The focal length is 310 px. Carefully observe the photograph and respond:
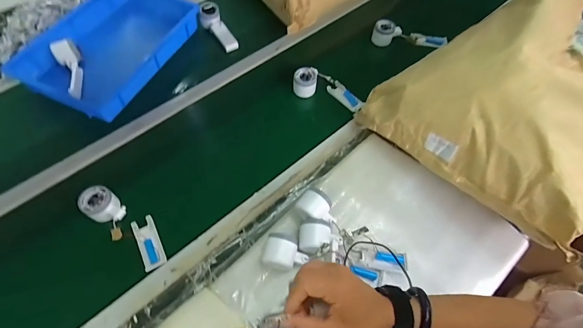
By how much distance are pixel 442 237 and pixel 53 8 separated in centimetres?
117.5

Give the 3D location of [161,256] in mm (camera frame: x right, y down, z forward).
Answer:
(-248, 175, 593)

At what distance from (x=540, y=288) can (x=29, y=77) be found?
1.532 metres

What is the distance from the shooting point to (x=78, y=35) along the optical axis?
875 mm

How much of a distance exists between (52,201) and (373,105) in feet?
2.383

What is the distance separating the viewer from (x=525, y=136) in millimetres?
525

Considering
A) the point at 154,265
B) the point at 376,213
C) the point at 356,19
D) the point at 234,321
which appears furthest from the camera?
the point at 356,19

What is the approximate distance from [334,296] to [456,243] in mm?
437

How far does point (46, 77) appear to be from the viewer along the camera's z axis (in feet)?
2.526

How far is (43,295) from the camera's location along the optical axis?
62.3cm

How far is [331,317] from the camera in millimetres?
318

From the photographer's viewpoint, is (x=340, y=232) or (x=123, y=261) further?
(x=123, y=261)

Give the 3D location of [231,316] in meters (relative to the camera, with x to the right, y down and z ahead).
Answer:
(-0.103, 0.261, 0.535)

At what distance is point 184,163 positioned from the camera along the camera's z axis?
0.821 m

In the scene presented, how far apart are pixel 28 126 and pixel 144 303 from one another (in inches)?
24.33

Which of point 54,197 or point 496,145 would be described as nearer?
point 496,145

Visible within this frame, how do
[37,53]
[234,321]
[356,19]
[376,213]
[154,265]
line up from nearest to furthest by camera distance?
[234,321]
[154,265]
[376,213]
[37,53]
[356,19]

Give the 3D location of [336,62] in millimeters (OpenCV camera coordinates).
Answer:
(129, -288, 888)

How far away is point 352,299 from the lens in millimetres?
312

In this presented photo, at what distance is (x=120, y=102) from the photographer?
762 millimetres

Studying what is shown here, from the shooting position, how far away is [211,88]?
0.828m

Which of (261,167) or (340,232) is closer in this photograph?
(340,232)

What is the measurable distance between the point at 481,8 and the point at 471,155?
1.003 m
